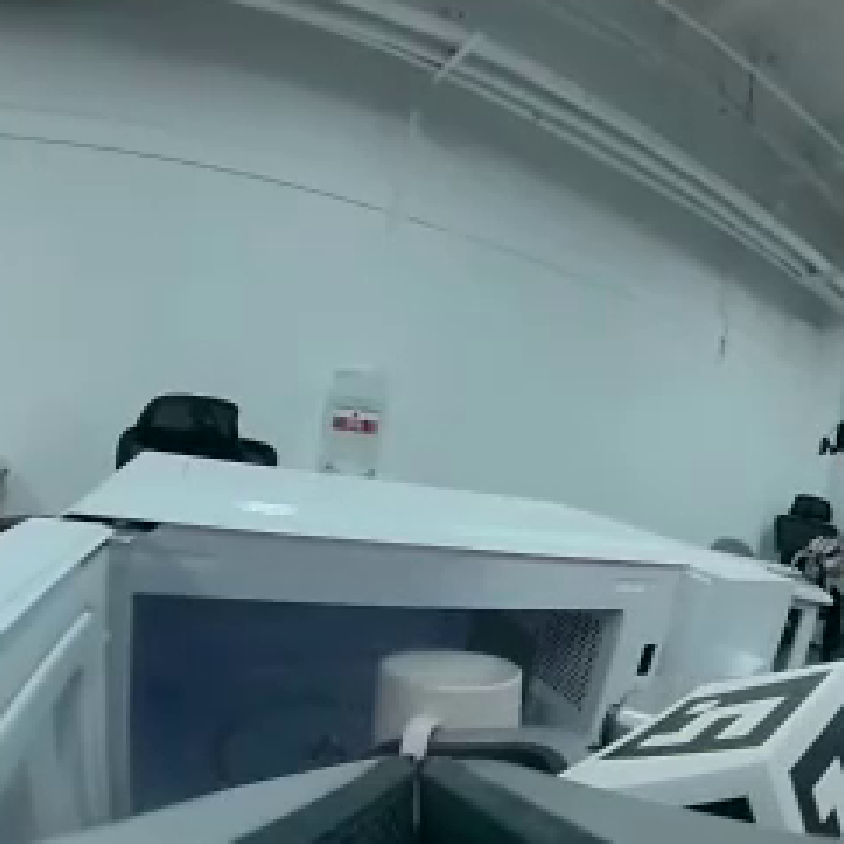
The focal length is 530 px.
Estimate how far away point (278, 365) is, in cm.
222.3
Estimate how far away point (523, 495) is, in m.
2.753
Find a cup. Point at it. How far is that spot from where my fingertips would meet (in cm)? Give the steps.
Where the fingertips would meet: pixel (445, 743), depth ≈ 11.0 cm
Cup: pixel (443, 691), depth ≈ 25.1 cm
Ahead = object depth - fingertip depth = 25.1 - 11.0 = 14.1 cm
Right of the fingertips ≈ 0.9 cm
Down from the fingertips ≈ 4.1 cm
Straight-line distance = √(ahead² + right² + down²) = √(14.1² + 0.9² + 4.1²) = 14.7 cm
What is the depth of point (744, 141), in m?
2.647
